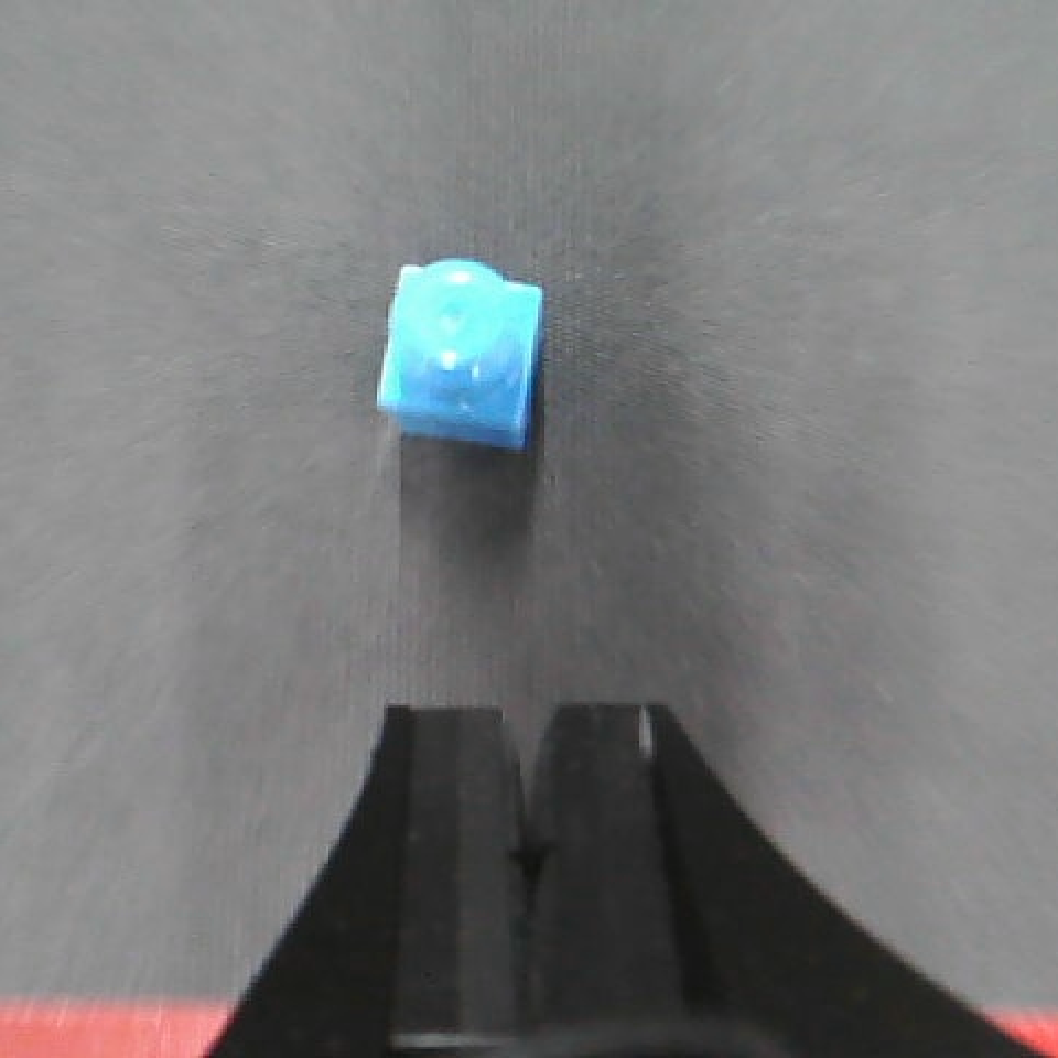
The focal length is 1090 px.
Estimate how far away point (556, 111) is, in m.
0.285
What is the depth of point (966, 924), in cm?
26.1
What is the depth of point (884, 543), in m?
0.270
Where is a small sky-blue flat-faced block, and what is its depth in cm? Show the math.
Position in the image: (461, 351)
Edges: (388, 339), (536, 361)
Span in the image = √((536 - 388)² + (361 - 339)²) = 150 px
True span ≈ 3.2 cm
Depth = focal length × true span / span in the image = 1090 × 3.2 / 150 = 23.3 cm
